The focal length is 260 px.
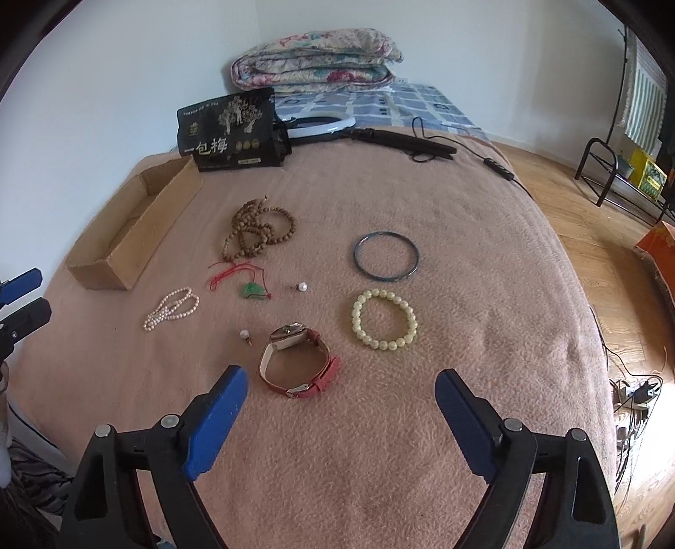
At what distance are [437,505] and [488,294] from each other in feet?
0.668

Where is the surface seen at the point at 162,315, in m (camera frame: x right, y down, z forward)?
(-0.194, 0.041, 0.241)

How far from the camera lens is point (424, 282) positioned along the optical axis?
25.3 cm

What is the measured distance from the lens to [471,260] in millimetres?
270

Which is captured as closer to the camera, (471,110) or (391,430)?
(391,430)

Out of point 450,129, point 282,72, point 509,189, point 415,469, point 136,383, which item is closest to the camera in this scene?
point 415,469

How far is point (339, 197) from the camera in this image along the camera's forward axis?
356mm

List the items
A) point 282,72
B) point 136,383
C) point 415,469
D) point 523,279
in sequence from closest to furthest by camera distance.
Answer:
point 415,469, point 136,383, point 523,279, point 282,72

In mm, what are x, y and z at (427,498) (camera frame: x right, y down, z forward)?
(65, 159, 129)

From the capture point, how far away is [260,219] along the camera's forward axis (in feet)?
1.107

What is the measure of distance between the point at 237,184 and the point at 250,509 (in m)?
0.448

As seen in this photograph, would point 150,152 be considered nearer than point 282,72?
Yes

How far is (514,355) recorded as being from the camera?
193 millimetres

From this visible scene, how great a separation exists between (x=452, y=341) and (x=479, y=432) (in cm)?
15.7

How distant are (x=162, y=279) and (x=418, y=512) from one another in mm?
363

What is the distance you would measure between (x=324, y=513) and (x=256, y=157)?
1.666 feet

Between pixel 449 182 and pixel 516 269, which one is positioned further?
pixel 449 182

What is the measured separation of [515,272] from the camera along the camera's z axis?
0.256 m

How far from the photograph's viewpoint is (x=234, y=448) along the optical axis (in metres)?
0.162

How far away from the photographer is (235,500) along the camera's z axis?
13.3 centimetres

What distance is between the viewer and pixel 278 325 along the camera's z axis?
9.17 inches

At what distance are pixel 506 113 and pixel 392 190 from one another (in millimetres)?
1623

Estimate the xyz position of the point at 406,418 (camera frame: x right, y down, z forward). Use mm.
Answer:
(53, 108, 173)
